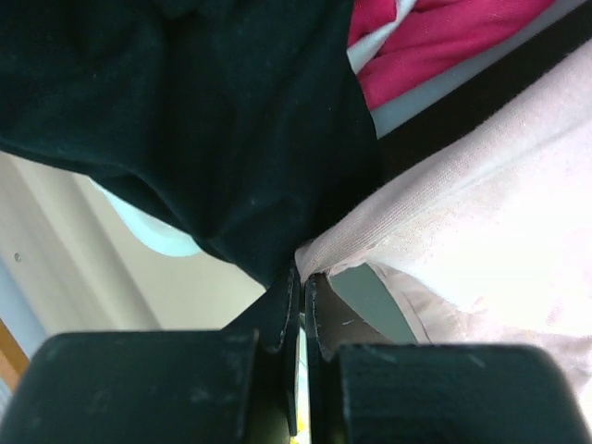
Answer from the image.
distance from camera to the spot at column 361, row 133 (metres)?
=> 0.134m
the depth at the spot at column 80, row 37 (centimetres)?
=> 9.4cm
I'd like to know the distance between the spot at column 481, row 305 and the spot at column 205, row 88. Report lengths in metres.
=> 0.158m
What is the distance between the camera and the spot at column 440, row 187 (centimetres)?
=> 11.8cm
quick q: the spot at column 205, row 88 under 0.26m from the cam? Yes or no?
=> yes
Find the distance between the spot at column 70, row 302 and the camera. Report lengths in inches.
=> 12.5in
